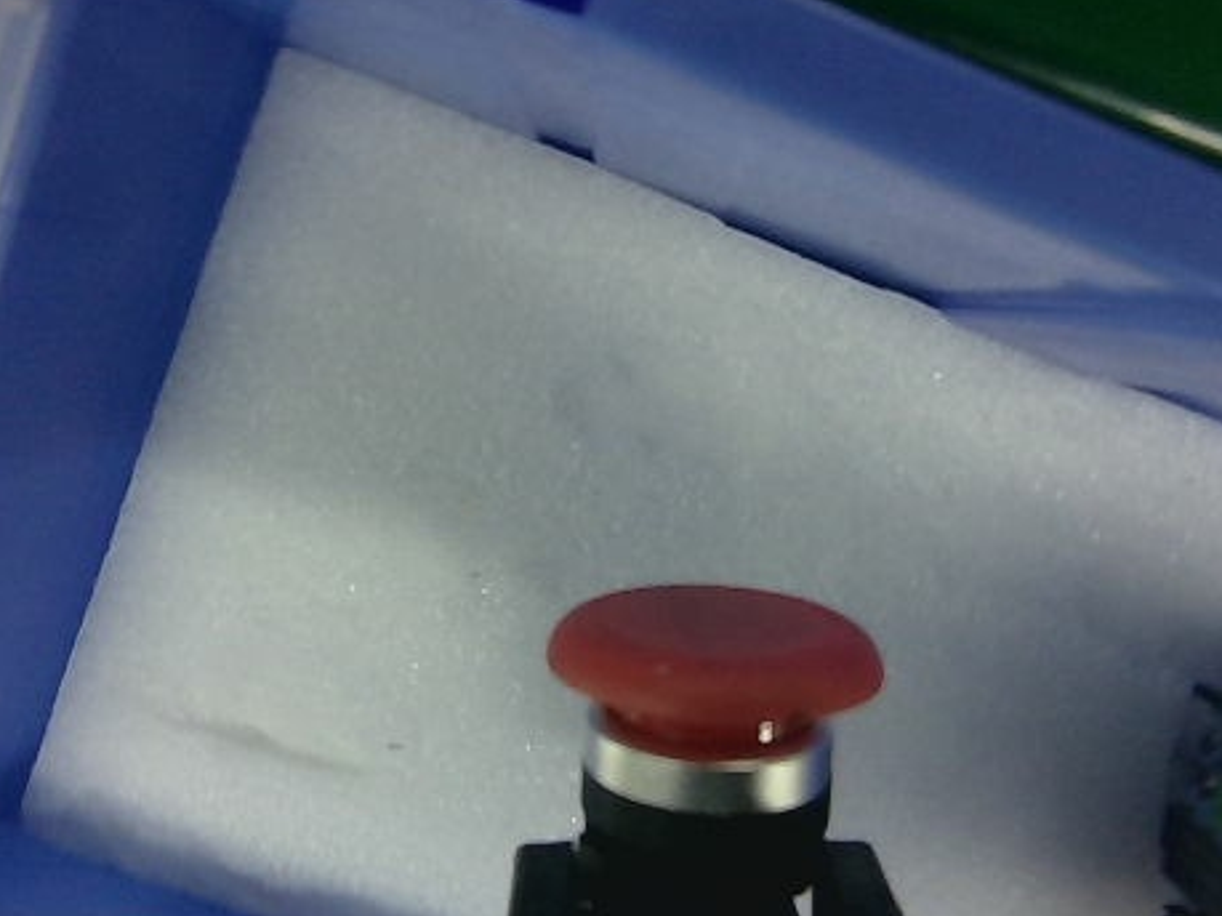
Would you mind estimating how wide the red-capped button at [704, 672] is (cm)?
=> About 4.2 cm.
